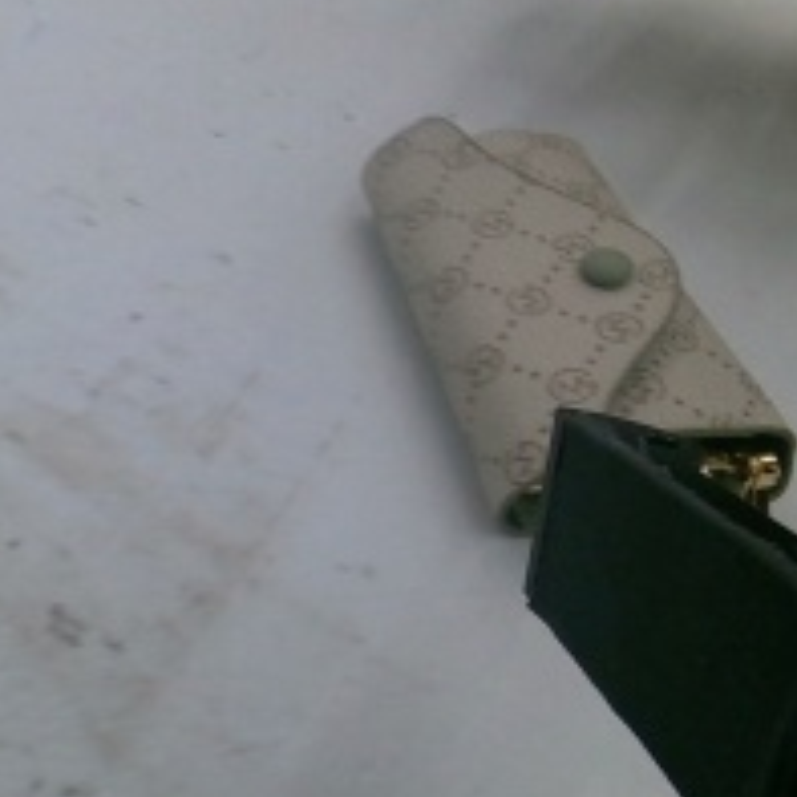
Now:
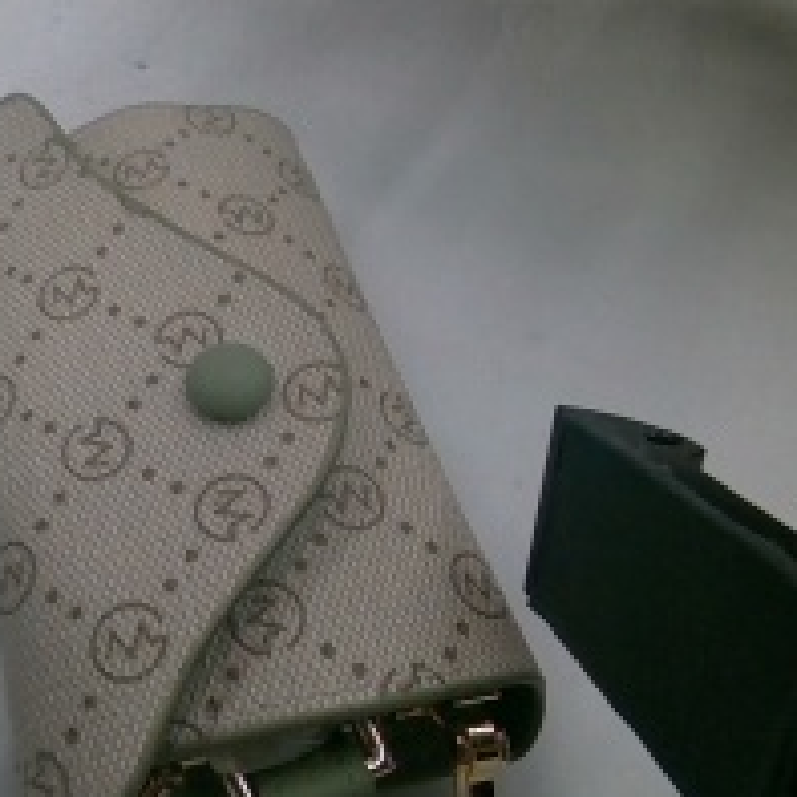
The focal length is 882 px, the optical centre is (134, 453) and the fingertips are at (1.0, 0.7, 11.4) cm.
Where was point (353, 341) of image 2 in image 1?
[672, 254]
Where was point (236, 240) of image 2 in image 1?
[588, 202]
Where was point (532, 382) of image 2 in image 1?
[752, 318]
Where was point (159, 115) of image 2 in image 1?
[517, 136]
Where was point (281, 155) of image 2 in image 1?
[592, 163]
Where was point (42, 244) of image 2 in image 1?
[468, 199]
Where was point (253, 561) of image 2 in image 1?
[637, 351]
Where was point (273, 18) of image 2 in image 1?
[544, 87]
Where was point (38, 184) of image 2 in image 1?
[457, 166]
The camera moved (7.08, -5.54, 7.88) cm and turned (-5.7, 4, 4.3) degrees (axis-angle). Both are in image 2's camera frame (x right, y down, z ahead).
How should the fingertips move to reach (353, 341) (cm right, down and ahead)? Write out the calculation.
Match in image 1: (672, 254)
Lens distortion: small
Corrected for the turn = (672, 254) rotated by (5.7, -4, -4.3) degrees = (586, 131)
Disparity in x = 586 − 353 = 233 px
Pixels from centre = 586 − 134 = 452 px
Depth = (focal length × move right − pixels from centre × move ahead) / disparity = (882 × 7.08 − 452 × 7.88) / 233 = (6244.56 − 3561.76) / 233 = 2682.8 / 233 = 11.5 cm
Right of the camera = (x − centre x) × depth / focal length = (353 − 134) × 11.5 / 882 = 2.9 cm
Down from the camera = (y − centre y) × depth / focal length = (341 − 453) × 11.5 / 882 = -1.5 cm
Offset = (right, down, depth) − fingertips = (2.9, -1.5, 11.5) − (1.0, 0.7, 11.4) = (1.9, -2.2, 0.1) cm
Between the fingers? no
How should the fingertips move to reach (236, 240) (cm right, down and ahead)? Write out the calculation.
Match in image 1: (588, 202)
Lens distortion: small
Corrected for the turn = (588, 202) rotated by (5.7, -4, -4.3) degrees = (504, 82)
Disparity in x = 504 − 236 = 268 px
Pixels from centre = 504 − 134 = 370 px
Depth = (focal length × move right − pixels from centre × move ahead) / disparity = (882 × 7.08 − 370 × 7.88) / 268 = (6244.56 − 2915.6) / 268 = 3328.96 / 268 = 12.4 cm
Right of the camera = (x − centre x) × depth / focal length = (236 − 134) × 12.4 / 882 = 1.4 cm
Down from the camera = (y − centre y) × depth / focal length = (240 − 453) × 12.4 / 882 = -3.0 cm
Offset = (right, down, depth) − fingertips = (1.4, -3.0, 12.4) − (1.0, 0.7, 11.4) = (0.4, -3.7, 1.0) cm
Between the fingers? no
